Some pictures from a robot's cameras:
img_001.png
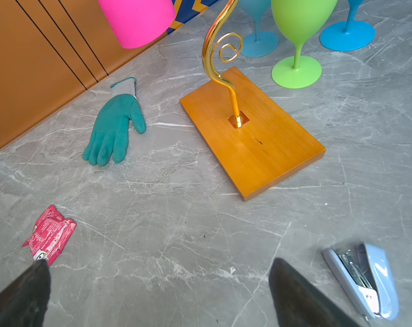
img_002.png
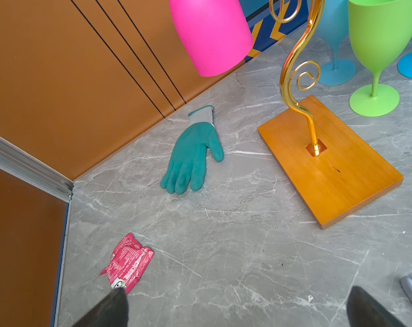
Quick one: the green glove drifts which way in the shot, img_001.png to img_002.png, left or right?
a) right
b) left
a
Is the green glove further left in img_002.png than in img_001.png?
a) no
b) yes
a
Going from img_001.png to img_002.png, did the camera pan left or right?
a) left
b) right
a
